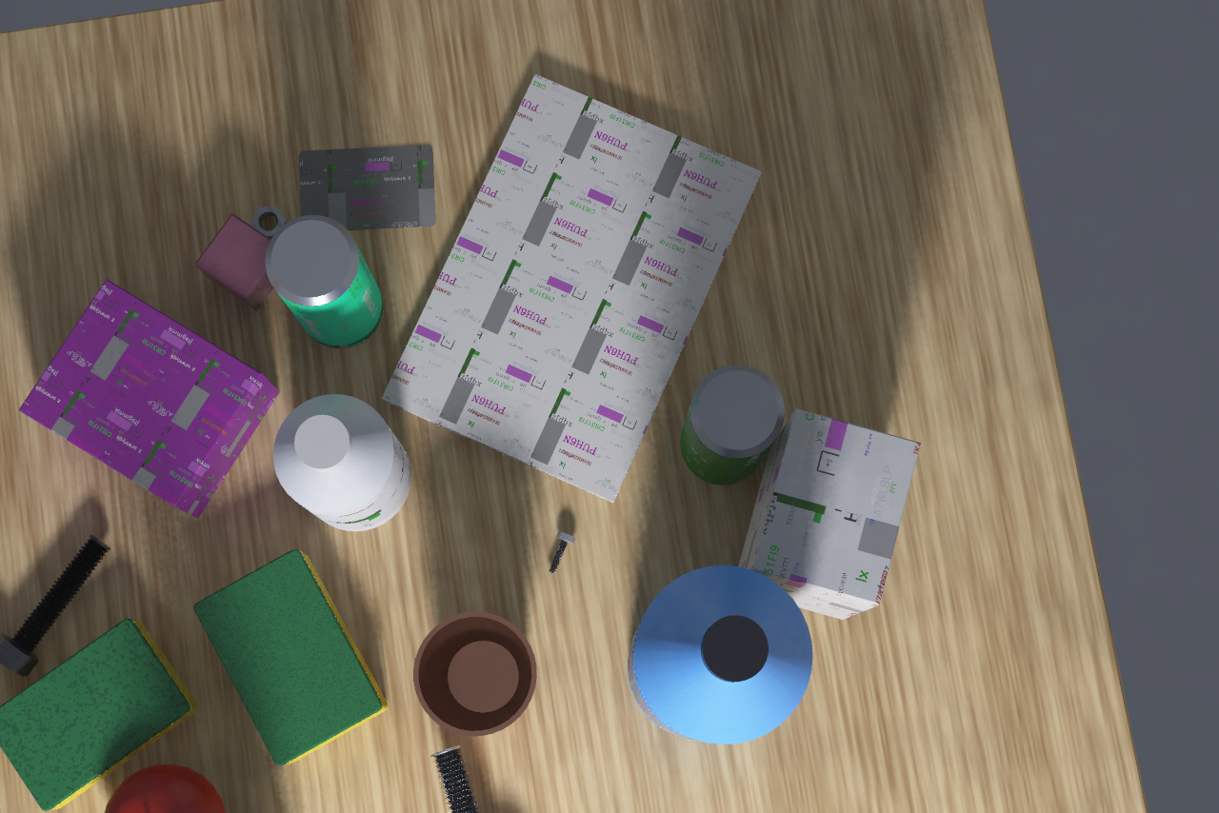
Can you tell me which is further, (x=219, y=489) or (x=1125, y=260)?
(x=1125, y=260)

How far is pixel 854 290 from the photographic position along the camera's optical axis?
1.20 metres

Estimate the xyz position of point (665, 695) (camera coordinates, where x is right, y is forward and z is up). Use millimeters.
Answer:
(27, 915, -140)

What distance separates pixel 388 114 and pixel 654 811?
0.47m

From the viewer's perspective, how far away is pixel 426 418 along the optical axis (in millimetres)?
1186

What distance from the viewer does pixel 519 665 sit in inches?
45.07

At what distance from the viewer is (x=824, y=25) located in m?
1.23

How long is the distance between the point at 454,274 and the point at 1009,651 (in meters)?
0.42

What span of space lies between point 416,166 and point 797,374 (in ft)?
0.91

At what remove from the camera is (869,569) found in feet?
3.34

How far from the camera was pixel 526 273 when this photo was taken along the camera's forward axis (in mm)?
1192

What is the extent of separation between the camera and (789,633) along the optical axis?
91.1cm

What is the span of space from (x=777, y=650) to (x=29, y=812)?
1.693 feet

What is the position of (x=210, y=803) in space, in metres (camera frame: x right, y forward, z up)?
(-0.232, 1.101, -0.231)

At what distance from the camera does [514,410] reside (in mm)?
1178

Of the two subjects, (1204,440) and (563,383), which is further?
(1204,440)
